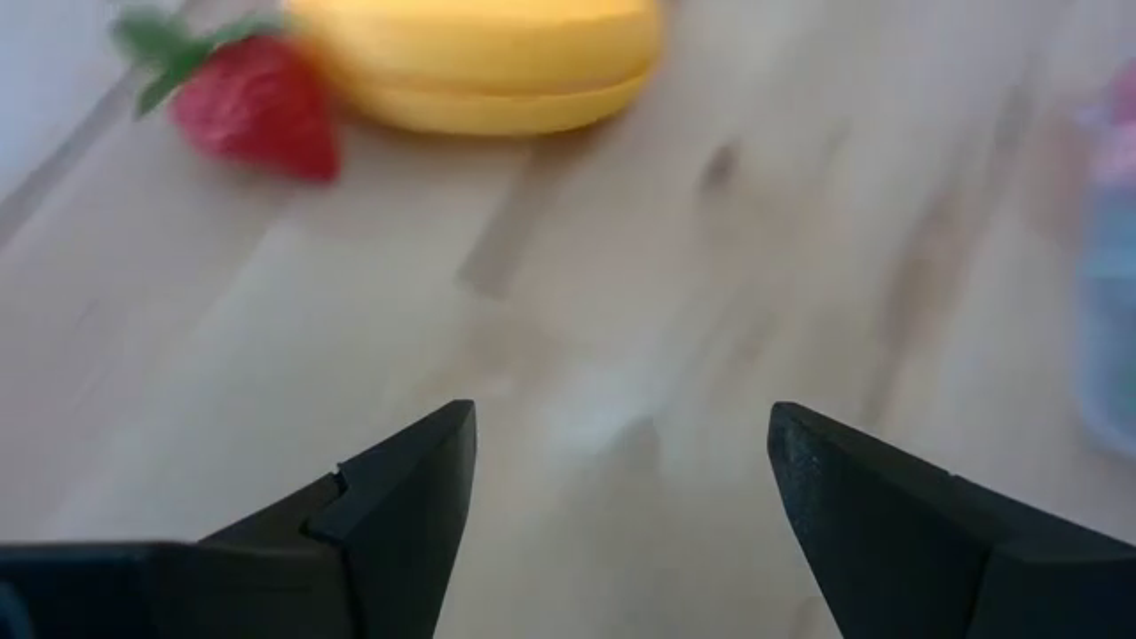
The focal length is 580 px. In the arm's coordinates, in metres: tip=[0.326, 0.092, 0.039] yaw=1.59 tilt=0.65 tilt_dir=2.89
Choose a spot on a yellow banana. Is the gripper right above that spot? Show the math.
Yellow banana: pixel (480, 64)
Where the gripper would land: (586, 439)
Gap right in the picture ≈ -0.031 m
Gap up in the picture ≈ 0.079 m
Picture right, in the arm's axes = (cos(yaw), sin(yaw)) = (cos(1.59), sin(1.59)) = (-0.019, 1.000)
Picture up, in the arm's axes = (-sin(yaw), cos(yaw)) = (-1.000, -0.019)
Move = gap right · picture right + gap up · picture up = -0.031 · (-0.019, 1.000) + 0.079 · (-1.000, -0.019) = (-0.078, -0.033) m
Target = tip + move = (0.326, 0.092) + (-0.078, -0.033) = (0.248, 0.059) m
Length of the move = √((-0.078)² + (-0.033)²) = 0.085 m
Lined up (within 0.02 m)? 0.085 ≥ 0.02, so no
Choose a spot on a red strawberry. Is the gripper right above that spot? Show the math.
Red strawberry: pixel (249, 109)
Where the gripper would land: (586, 439)
Gap right in the picture ≈ -0.077 m
Gap up in the picture ≈ 0.063 m
Picture right, in the arm's axes = (cos(yaw), sin(yaw)) = (cos(1.59), sin(1.59)) = (-0.019, 1.000)
Picture up, in the arm's axes = (-sin(yaw), cos(yaw)) = (-1.000, -0.019)
Move = gap right · picture right + gap up · picture up = -0.077 · (-0.019, 1.000) + 0.063 · (-1.000, -0.019) = (-0.062, -0.078) m
Target = tip + move = (0.326, 0.092) + (-0.062, -0.078) = (0.264, 0.014) m
Length of the move = √((-0.062)² + (-0.078)²) = 0.100 m
Lined up (within 0.02 m)? 0.100 ≥ 0.02, so no
